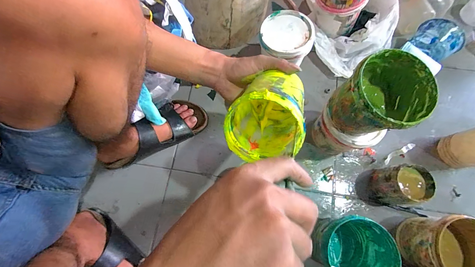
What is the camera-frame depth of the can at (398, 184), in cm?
49.5
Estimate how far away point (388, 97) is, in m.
0.338
